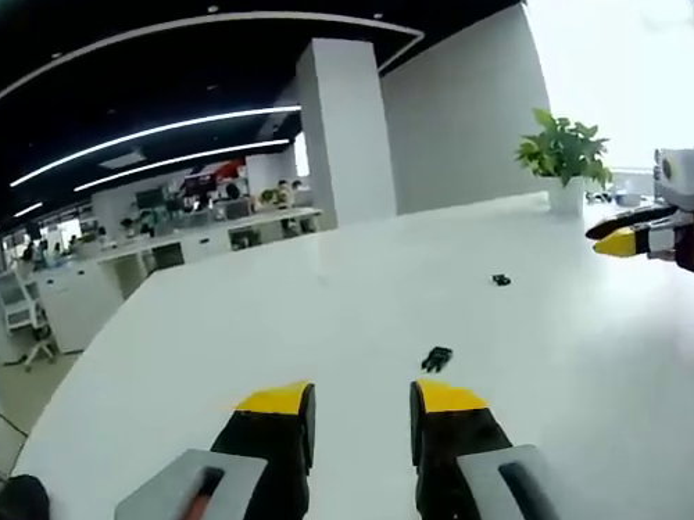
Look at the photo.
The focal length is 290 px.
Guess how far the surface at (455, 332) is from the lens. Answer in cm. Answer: about 29.5 cm
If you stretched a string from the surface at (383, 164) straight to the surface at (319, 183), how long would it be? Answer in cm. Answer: about 82.3 cm
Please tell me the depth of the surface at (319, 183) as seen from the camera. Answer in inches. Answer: about 138.8 in
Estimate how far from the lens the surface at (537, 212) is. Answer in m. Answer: about 0.860 m
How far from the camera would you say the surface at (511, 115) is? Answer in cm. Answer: about 230.5 cm
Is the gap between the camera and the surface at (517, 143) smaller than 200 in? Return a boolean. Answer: true
